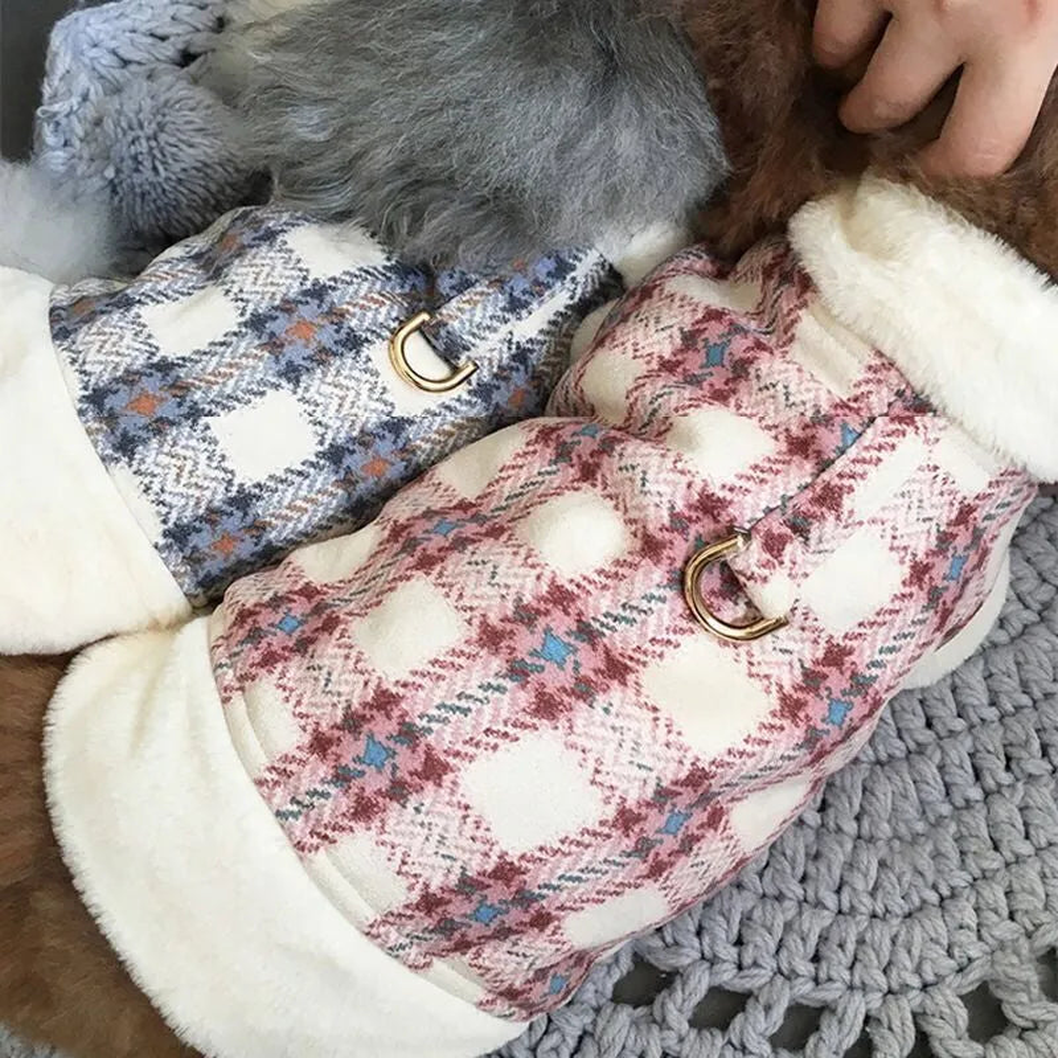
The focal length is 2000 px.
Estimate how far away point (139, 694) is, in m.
0.52
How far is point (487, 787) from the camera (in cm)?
50.8
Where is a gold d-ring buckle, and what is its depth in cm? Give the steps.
Pixel: (700, 602)
Edges: (702, 548), (745, 642)
Size in pixels = sqrt((745 - 702)^2 + (642 - 548)^2) = 103 px
Physical size: about 2.7 cm
Distance = focal length * physical size / size in pixels = 2000 * 2.7 / 103 = 52.4 cm
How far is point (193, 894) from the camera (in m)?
0.51
